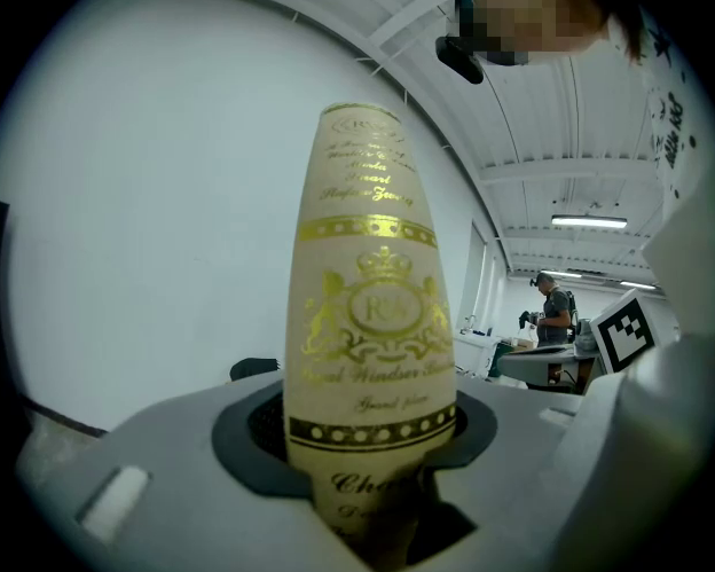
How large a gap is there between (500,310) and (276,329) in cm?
521.2

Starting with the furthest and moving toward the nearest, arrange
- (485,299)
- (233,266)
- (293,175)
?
(485,299) > (293,175) > (233,266)

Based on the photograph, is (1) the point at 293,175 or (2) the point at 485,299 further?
(2) the point at 485,299

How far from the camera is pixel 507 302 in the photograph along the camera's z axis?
12.217ft

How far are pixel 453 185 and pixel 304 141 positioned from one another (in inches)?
65.81

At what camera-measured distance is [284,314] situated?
0.73 metres

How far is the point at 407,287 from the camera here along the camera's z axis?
61 millimetres

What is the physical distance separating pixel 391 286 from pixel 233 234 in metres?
0.73

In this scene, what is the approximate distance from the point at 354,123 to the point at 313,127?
95.9 cm

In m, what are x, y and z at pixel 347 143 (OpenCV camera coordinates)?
(-0.005, -0.077, 0.077)

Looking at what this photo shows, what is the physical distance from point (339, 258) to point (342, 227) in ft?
0.04

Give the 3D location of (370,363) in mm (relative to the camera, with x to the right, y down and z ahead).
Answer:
(4, 25, 53)

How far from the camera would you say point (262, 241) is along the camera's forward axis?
0.64 meters

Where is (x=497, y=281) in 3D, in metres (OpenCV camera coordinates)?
(3.374, -0.094, 3.479)

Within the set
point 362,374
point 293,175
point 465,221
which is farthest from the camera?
point 465,221

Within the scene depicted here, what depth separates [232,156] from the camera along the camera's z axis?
19.78 inches

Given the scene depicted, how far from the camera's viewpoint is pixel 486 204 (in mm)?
2095

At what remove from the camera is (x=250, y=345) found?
64.4 cm

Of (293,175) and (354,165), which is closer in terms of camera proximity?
(354,165)

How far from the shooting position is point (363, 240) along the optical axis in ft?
0.21

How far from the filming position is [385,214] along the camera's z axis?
68mm

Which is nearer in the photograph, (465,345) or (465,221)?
(465,345)

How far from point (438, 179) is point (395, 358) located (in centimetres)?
185.3
